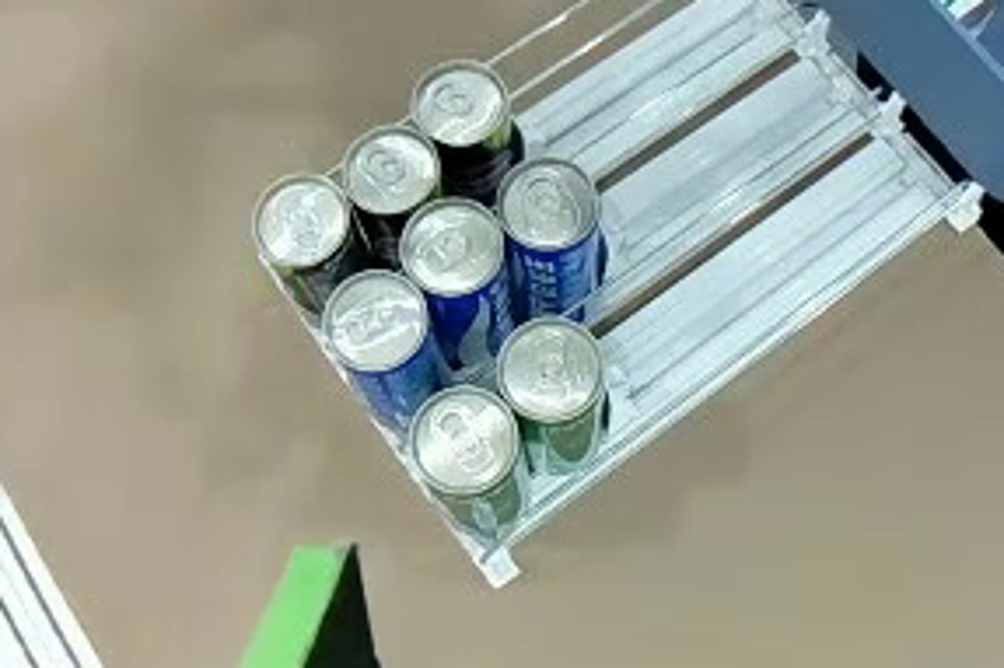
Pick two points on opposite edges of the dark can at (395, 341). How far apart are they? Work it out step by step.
True size ≈ 4.6 cm
Edges: (349, 373), (427, 320)
Apparent size = √((427 − 349)² + (373 − 320)²) = 94 px
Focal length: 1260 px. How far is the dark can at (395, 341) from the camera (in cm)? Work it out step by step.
Distance = focal length × true size / apparent size = 1260 × 4.6 / 94 = 61.7 cm
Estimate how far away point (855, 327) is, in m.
0.759
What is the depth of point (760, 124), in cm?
80.3
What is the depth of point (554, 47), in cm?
82.0
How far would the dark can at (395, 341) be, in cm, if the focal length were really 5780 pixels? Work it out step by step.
Distance = focal length × true size / apparent size = 5780 × 4.6 / 94 = 282.9 cm
